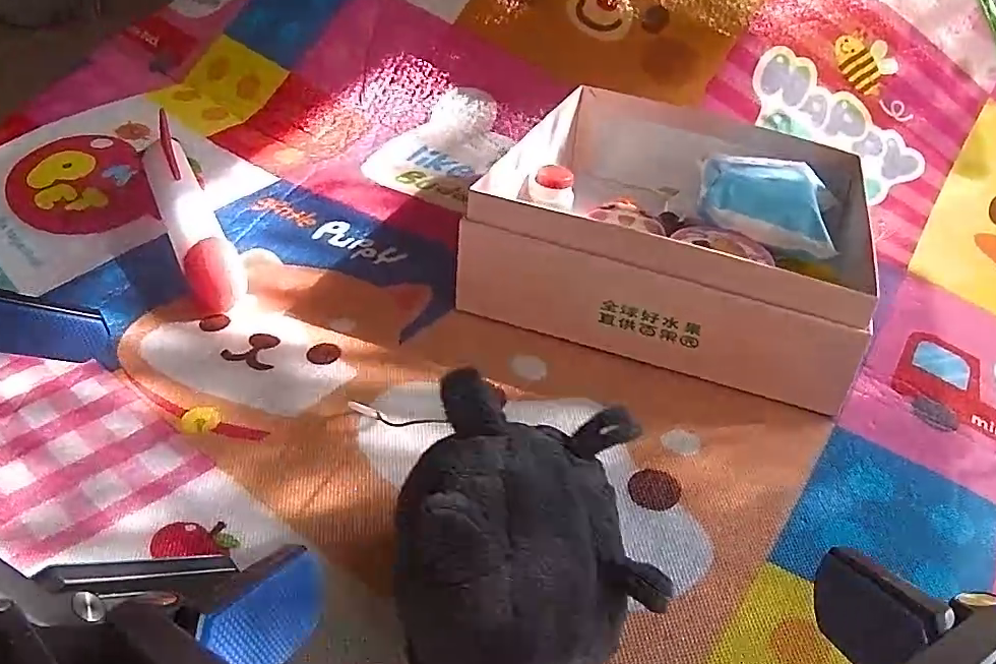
<question>How wide does the blue-white packet measure? [metres]</question>
<answer>0.068 m</answer>
<question>Say the depth of the white-and-red toy plane. [metres]</question>
<answer>0.367 m</answer>
